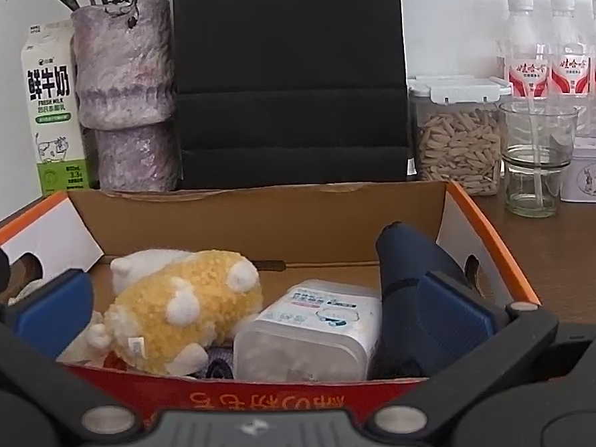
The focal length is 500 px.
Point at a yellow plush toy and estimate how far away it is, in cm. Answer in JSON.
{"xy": [164, 320], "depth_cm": 24.6}
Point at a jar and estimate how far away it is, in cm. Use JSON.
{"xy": [454, 109], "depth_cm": 50.7}
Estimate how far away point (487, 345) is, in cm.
7.3
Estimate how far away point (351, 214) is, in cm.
39.0
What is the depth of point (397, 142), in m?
0.521
